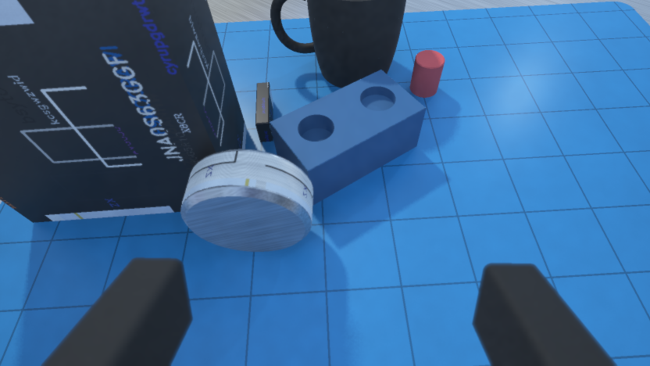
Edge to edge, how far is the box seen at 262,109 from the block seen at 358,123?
about 2.1 cm
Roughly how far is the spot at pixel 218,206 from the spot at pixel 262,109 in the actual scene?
about 13.4 cm
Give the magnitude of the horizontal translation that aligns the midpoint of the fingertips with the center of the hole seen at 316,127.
about 16.9 cm
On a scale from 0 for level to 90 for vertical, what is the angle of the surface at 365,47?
about 87°
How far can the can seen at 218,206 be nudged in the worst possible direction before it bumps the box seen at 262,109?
about 7.5 cm
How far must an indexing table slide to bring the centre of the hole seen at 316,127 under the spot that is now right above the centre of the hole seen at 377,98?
about 5.9 cm
